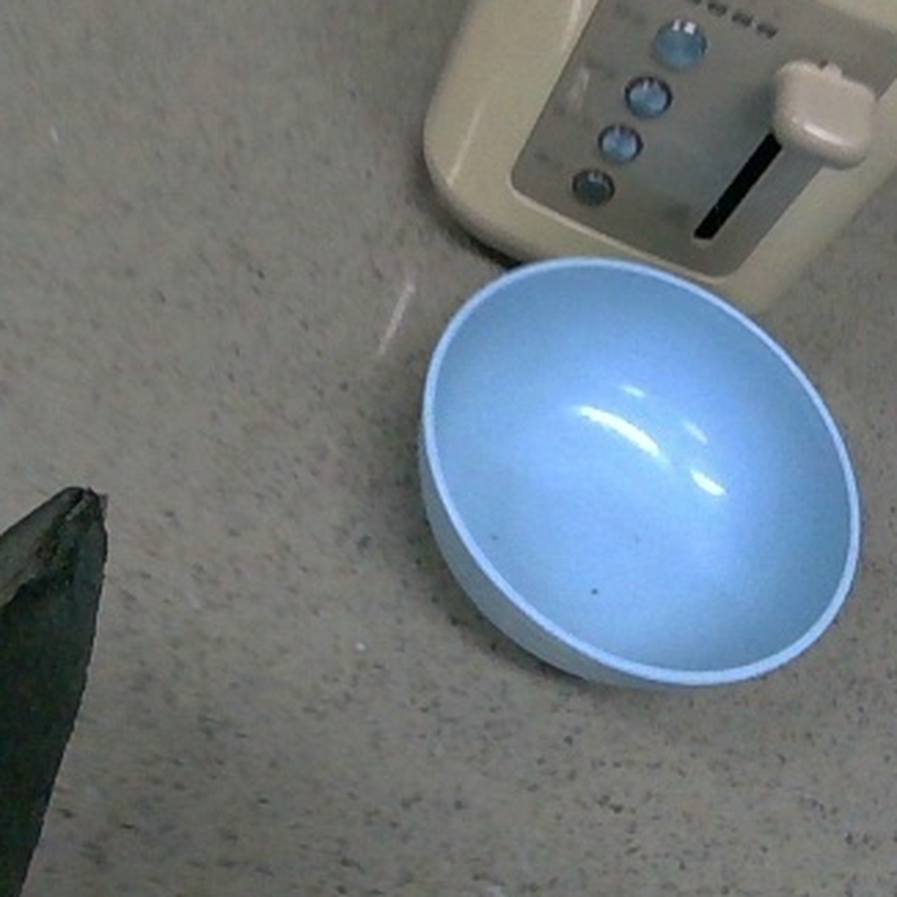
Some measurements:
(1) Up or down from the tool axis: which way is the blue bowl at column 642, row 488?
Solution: down
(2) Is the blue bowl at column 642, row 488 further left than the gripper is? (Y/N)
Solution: N
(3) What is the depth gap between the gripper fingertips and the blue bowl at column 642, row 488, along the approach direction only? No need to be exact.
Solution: 21 centimeters
